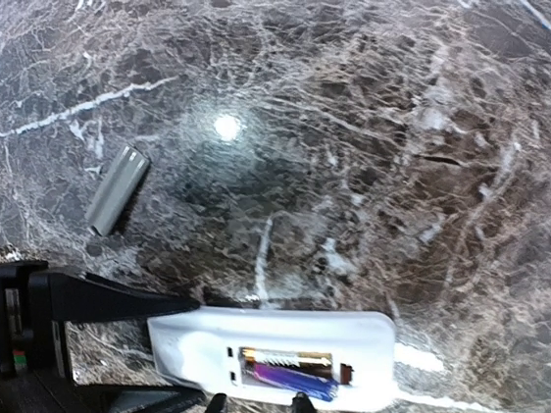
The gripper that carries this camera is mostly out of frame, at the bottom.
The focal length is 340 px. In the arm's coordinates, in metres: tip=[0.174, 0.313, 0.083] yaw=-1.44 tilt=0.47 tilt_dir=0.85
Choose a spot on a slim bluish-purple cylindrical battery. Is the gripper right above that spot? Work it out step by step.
Slim bluish-purple cylindrical battery: at (321, 387)
Going straight down, the gripper lands at: (299, 340)
Error right in the image ≈ 0.011 m
Error up in the image ≈ -0.022 m
Image right, in the arm's axes = (cos(yaw), sin(yaw)) = (cos(-1.44), sin(-1.44)) = (0.130, -0.991)
Image up, in the arm's axes = (-sin(yaw), cos(yaw)) = (0.991, 0.130)
Move = error right × image right + error up × image up = 0.011 × (0.130, -0.991) + (-0.022) × (0.991, 0.130) = (-0.020, -0.014) m
New position = tip + move = (0.174, 0.313) + (-0.020, -0.014) = (0.154, 0.299) m
Length of the move = √((-0.020)² + (-0.014)²) = 0.024 m
Lined up (within 0.02 m)? 0.024 ≥ 0.02, so no
